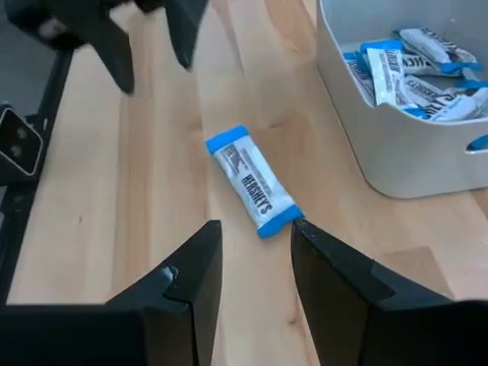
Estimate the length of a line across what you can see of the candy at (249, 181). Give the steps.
Real size ~ 2.9 cm
Edge pixels: (235, 191), (271, 169)
Size in the image = sqrt((271 - 235)**2 + (191 - 169)**2) = 42 px
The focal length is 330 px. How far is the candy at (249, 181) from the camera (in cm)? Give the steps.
Distance = focal length * real size / size in the image = 330 * 2.9 / 42 = 22.8 cm
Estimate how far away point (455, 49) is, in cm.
26.6
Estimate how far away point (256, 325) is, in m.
0.190
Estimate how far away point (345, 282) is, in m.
0.069
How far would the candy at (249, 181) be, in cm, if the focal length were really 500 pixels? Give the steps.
Distance = focal length * real size / size in the image = 500 * 2.9 / 42 = 34.5 cm
